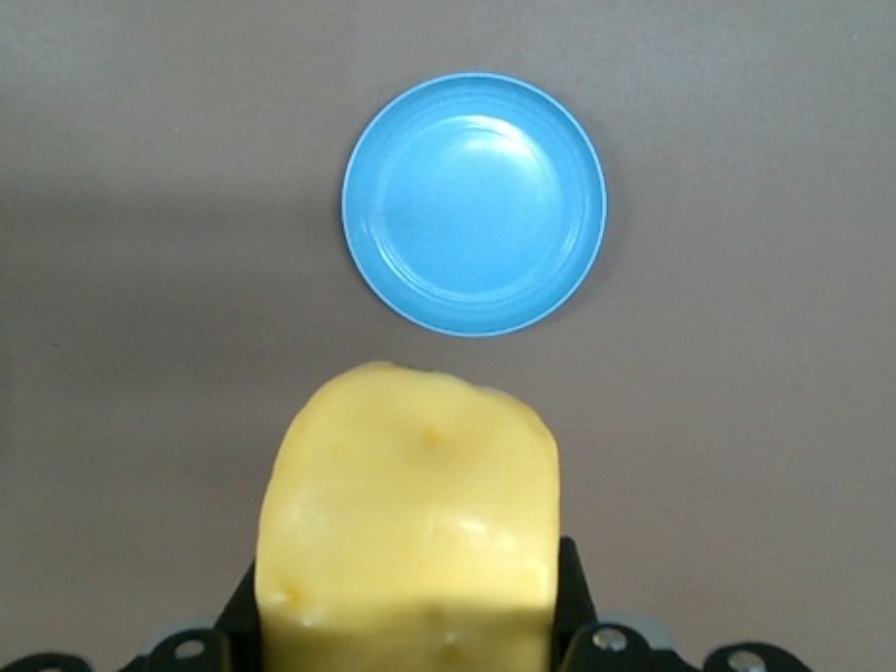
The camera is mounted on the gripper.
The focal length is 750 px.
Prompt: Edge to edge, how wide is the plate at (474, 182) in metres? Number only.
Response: 0.197

